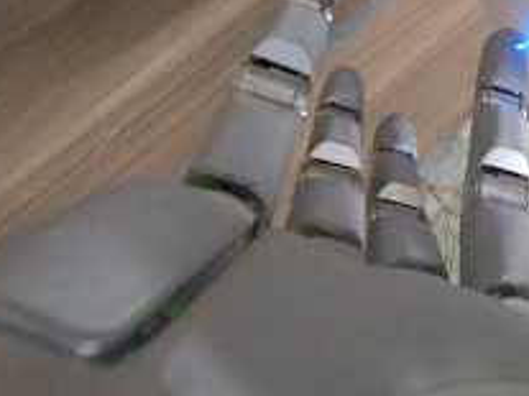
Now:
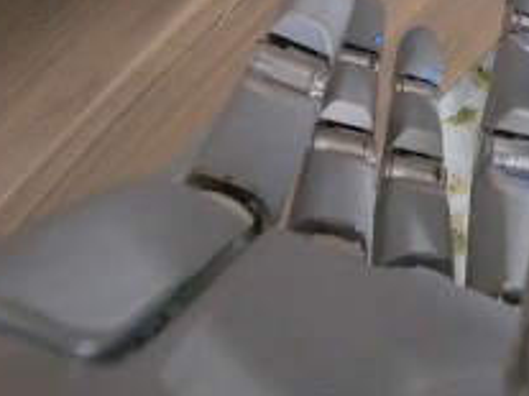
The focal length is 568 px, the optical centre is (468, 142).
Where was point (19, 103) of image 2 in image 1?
out of view
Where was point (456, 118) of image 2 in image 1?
hidden
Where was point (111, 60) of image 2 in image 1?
out of view
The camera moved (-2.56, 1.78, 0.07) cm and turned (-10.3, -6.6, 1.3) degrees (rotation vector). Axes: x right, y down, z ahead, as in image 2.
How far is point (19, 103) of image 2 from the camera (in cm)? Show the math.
Same point in image 1: out of view, so can't triangulate
Estimated depth ~ 27.8 cm
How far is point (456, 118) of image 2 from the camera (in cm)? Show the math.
Same point in image 1: hidden, so can't triangulate
Estimated depth ~ 64.1 cm
